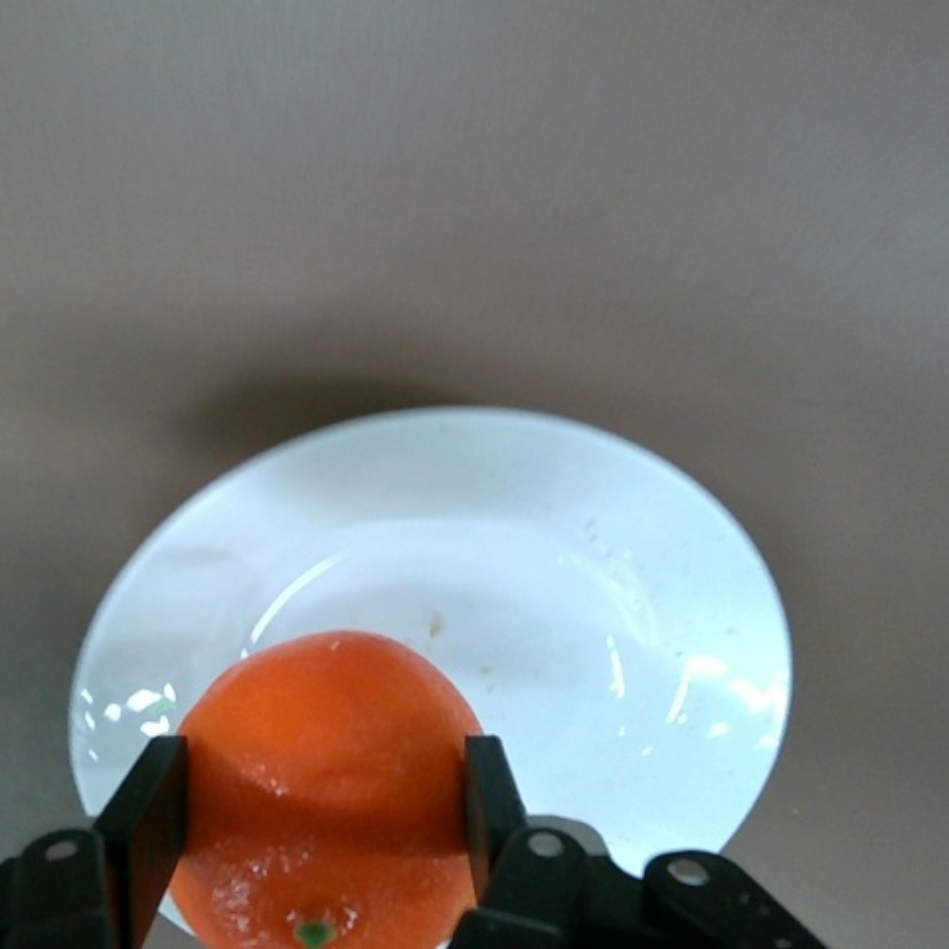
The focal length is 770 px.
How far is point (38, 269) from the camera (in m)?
0.210
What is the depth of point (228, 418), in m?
0.232
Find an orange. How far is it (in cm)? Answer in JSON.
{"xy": [323, 835], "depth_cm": 14.6}
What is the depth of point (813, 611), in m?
0.277
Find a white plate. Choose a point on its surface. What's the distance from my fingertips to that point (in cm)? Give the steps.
Where the fingertips would meet: pixel (324, 772), depth ~ 16.4 cm
White plate: pixel (596, 603), depth ~ 26.0 cm
Forward = object depth - fingertip depth = 26.0 - 16.4 = 9.6 cm
Right of the fingertips ~ 8.6 cm
Down from the fingertips ~ -2.1 cm
Distance = sqrt(forward**2 + right**2 + down**2) = sqrt(9.6**2 + 8.6**2 + (-2.1)**2) = 13.1 cm
